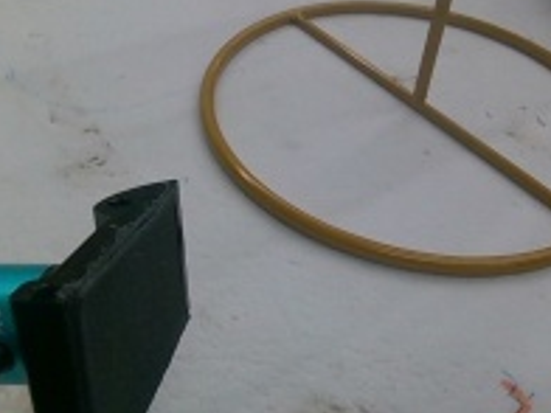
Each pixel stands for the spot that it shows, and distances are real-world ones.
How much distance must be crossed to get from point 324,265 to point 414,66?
119mm

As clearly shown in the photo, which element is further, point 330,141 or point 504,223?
point 330,141

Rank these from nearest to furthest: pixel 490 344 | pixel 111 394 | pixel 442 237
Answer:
pixel 111 394, pixel 490 344, pixel 442 237

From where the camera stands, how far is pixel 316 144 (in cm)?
21.1

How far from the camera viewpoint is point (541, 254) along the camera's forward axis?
0.173m

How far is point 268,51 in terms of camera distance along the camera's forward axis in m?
0.252

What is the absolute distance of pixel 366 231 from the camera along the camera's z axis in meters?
0.181

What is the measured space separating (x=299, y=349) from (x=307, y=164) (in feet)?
0.237

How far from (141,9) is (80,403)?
227mm

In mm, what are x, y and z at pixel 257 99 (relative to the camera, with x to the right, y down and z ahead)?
(-6, -39, 228)

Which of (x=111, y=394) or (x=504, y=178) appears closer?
(x=111, y=394)

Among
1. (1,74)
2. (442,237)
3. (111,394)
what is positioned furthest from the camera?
(1,74)

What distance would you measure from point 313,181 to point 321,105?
0.140ft

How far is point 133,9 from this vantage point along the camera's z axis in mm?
270

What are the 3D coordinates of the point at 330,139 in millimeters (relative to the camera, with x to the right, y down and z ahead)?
(20, -23, 213)

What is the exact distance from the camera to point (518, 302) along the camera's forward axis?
16.4 cm

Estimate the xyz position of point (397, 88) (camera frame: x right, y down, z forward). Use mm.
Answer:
(48, -46, 233)

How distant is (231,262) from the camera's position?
17.1 centimetres

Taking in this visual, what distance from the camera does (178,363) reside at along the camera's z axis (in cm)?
14.7

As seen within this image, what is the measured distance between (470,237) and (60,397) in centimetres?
13.8

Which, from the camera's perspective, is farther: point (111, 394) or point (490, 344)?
point (490, 344)

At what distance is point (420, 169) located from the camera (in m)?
0.204

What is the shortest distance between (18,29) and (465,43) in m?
0.186
